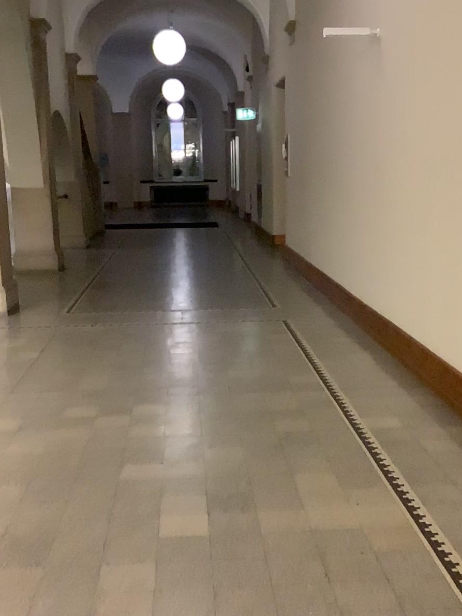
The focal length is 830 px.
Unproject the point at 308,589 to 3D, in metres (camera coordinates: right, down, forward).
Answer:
(0.26, 0.95, 2.75)

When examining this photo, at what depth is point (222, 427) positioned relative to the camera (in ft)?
14.6

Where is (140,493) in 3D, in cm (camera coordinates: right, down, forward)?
(-39, 81, 359)

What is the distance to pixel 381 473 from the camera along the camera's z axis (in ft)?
12.3

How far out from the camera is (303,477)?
12.3 ft

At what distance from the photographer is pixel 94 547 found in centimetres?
308

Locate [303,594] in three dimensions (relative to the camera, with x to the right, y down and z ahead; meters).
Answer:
(0.24, 0.95, 2.72)

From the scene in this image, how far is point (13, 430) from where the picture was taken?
4.41 metres

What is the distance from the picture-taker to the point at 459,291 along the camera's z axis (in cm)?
473

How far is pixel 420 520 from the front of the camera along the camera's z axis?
10.7 ft

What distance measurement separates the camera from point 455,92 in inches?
187

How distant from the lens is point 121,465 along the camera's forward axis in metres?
3.91
